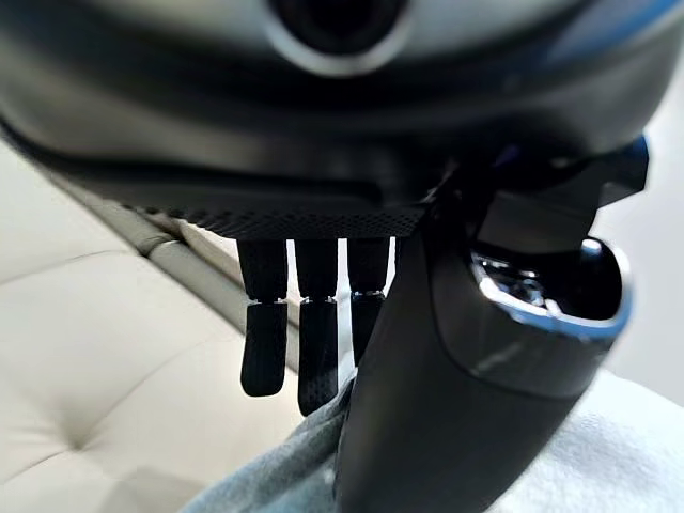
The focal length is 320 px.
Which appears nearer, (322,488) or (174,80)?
(174,80)

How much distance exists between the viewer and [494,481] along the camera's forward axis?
67mm

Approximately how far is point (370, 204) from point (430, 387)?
0.128 feet

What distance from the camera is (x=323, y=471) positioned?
93mm

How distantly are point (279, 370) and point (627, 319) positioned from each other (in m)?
0.111

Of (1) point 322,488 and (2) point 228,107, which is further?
(1) point 322,488

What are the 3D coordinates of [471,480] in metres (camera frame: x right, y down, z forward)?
(0.023, 0.043, 0.066)

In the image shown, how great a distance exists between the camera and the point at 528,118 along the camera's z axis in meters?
0.053

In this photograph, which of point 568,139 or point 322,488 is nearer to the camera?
point 568,139

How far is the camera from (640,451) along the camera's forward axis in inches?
4.94

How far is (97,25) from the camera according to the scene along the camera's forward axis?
43 mm

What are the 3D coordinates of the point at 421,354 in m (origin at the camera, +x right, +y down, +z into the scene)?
(0.012, 0.016, 0.061)

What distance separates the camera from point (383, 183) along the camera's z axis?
0.215 feet

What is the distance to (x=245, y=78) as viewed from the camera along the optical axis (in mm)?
49

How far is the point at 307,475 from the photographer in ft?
0.305

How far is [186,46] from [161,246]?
2.151 ft

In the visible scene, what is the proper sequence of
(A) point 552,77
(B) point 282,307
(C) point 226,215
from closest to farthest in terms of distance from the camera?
(A) point 552,77 < (C) point 226,215 < (B) point 282,307

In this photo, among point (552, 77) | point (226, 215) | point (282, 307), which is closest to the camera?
point (552, 77)

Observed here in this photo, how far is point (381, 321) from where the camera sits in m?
0.072

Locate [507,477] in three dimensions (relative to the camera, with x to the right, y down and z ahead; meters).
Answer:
(0.031, 0.043, 0.067)
